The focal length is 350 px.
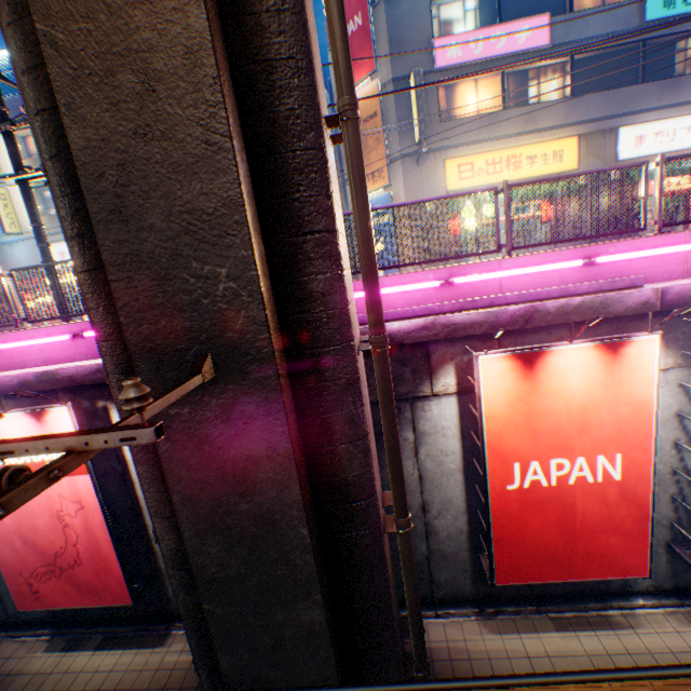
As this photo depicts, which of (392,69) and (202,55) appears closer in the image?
(202,55)

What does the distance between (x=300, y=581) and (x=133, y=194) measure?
4531 millimetres

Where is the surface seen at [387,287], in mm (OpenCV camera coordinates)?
(751, -1044, 6246)

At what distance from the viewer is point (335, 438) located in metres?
4.07

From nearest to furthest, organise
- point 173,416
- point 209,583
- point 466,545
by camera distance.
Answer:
point 173,416 < point 209,583 < point 466,545

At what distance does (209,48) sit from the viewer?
9.61ft

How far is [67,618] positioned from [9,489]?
10074 mm

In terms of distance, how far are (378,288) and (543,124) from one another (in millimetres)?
15869

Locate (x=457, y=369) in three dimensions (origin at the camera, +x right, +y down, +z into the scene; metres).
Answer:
(1.98, 0.43, 6.12)

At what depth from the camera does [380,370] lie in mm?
4234

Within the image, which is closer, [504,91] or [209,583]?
[209,583]

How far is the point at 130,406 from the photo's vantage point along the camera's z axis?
5.90 feet

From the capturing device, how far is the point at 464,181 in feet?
50.7

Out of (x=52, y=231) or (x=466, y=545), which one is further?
(x=52, y=231)

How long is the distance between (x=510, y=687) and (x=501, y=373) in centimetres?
540

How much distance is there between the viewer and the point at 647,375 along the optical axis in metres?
5.27

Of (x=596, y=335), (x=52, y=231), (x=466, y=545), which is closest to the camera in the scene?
(x=596, y=335)

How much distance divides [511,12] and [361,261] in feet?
58.7

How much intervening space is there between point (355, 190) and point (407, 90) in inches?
157

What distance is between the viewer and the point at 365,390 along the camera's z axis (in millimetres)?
4707

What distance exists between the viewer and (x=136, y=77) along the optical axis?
3.02 m

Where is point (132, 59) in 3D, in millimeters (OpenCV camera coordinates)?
(-1848, -2475, 2994)

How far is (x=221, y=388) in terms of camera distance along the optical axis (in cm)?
362
